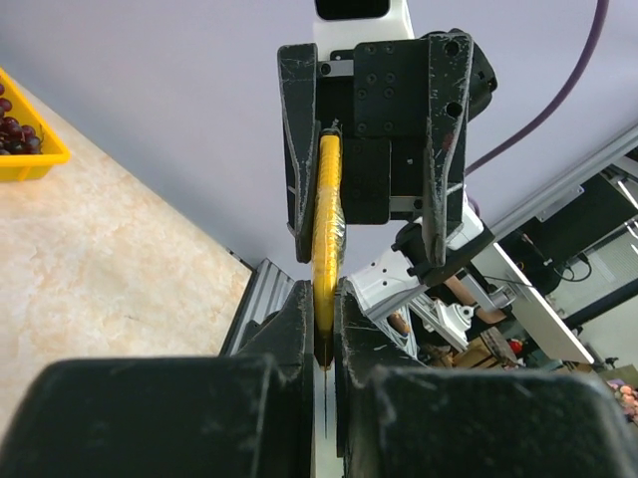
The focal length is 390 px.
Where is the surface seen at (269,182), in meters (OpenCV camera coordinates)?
(-0.118, -0.124, 0.847)

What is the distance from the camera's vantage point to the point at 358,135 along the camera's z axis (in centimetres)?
22.2

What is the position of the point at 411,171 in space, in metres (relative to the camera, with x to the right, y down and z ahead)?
(0.052, -0.041, 0.233)

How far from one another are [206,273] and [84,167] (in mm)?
290

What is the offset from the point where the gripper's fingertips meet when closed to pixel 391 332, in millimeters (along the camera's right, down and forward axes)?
(199, 257, 1012)

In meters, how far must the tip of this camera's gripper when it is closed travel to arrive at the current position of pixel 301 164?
0.063

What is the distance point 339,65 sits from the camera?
22.1 cm

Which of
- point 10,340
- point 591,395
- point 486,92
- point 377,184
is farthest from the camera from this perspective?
point 10,340

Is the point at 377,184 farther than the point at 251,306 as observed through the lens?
No

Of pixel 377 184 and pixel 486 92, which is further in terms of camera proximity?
pixel 486 92

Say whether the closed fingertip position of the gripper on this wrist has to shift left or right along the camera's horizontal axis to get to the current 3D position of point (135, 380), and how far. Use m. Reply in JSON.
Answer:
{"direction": "left", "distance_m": 0.017}

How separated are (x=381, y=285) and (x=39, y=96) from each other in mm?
770

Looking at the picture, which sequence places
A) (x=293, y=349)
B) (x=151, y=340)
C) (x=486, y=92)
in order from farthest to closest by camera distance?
(x=151, y=340)
(x=486, y=92)
(x=293, y=349)

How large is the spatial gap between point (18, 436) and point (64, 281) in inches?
23.96

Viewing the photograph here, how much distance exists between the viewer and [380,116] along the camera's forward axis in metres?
0.218

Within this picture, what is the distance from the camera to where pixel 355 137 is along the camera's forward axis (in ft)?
0.736

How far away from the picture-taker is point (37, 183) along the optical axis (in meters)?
0.602

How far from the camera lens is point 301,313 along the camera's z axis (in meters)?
0.107

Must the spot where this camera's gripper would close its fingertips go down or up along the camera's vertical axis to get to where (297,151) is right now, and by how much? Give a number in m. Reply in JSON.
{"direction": "up", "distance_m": 0.061}

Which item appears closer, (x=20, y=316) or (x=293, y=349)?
(x=293, y=349)

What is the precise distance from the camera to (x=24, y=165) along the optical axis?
54.7 cm

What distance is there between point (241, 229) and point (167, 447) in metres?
0.898

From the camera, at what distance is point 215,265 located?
799 millimetres

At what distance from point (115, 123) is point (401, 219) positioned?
2.521 feet

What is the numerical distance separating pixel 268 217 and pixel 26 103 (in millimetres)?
474

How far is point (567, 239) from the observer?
947 millimetres

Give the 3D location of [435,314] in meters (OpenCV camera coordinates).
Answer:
(0.434, 0.292, 1.523)
